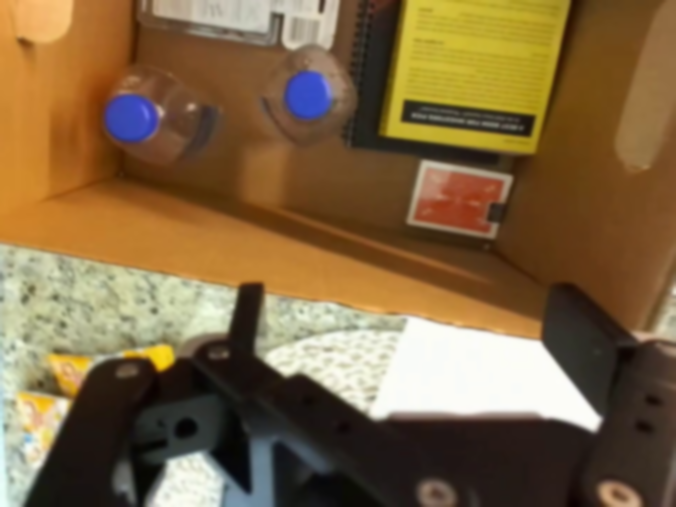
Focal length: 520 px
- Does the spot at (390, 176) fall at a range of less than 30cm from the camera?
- no
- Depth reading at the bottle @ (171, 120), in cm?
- 35cm
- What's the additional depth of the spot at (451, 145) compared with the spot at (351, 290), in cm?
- 19cm
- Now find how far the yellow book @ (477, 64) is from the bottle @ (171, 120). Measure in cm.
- 27cm
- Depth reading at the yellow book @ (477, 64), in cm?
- 46cm
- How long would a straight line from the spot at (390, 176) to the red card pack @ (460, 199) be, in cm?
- 7cm
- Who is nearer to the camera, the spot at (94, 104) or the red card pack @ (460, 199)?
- the spot at (94, 104)
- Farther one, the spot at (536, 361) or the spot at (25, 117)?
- the spot at (536, 361)
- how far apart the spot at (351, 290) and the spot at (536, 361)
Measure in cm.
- 24cm
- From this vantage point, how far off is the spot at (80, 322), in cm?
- 44cm
